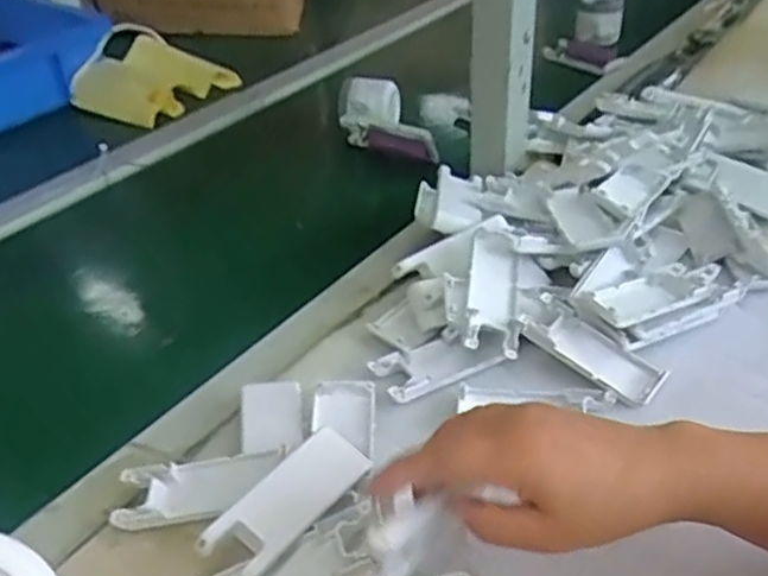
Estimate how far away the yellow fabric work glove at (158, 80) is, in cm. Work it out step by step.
Edge pixels: (113, 26), (238, 88)
True size ≈ 16.4 cm
Size in the image = √((238 − 113)² + (88 − 26)²) = 140 px
Focal length ≈ 770 px
Distance from the camera = focal length × true size / size in the image = 770 × 16.4 / 140 = 90.2 cm
